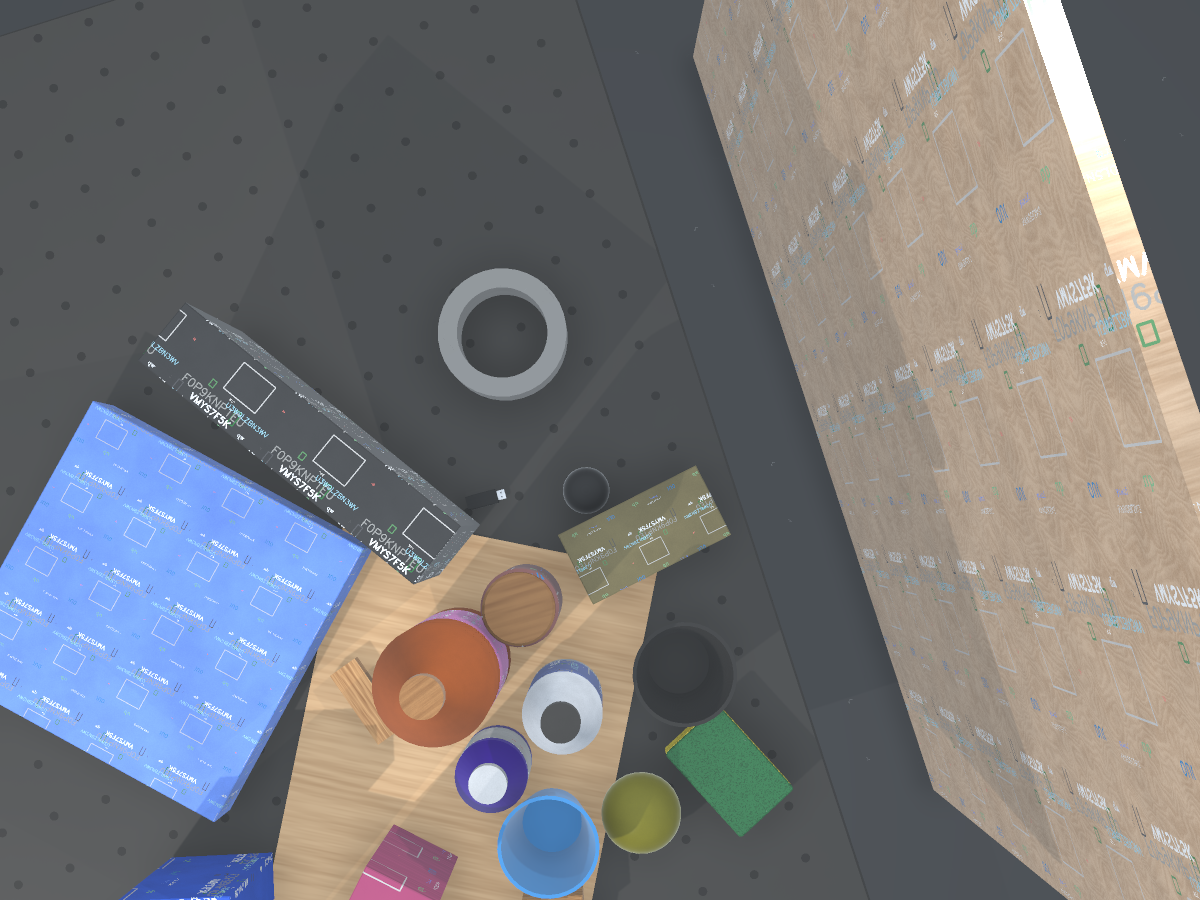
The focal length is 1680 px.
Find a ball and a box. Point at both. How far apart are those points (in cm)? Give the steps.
Ball: at (586, 490), depth ≈ 141.0 cm
Box: at (165, 609), depth ≈ 138.3 cm
Gap in the image plane ≈ 36.0 cm
Depth gap = 141.0 − 138.3 = 2.7 cm
Straight-line distance = √(gap in the image plane² + depth gap²) = √(36.0² + 2.7²) = 36.1 cm
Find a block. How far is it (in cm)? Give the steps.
Position in the image: (361, 697)
Edge pixels: (343, 666), (391, 734)
Apparent span = √((391 − 343)² + (734 − 666)²) = 83 px
Real span ≈ 7.0 cm
Distance from the camera = focal length × real span ÷ apparent span = 1680 × 7.0 ÷ 83 = 141.7 cm
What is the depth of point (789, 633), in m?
2.313
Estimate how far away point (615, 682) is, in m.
1.442
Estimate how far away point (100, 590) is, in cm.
138.4
